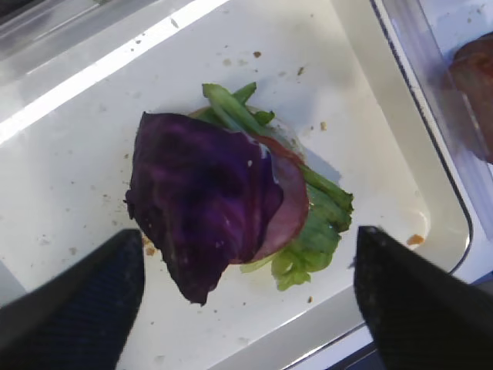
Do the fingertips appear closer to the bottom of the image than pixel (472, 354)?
No

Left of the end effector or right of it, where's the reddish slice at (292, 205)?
Right

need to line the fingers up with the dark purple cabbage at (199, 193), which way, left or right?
Left

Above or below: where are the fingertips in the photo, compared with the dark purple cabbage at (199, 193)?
Below

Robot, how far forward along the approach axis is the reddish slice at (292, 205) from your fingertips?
5.4cm

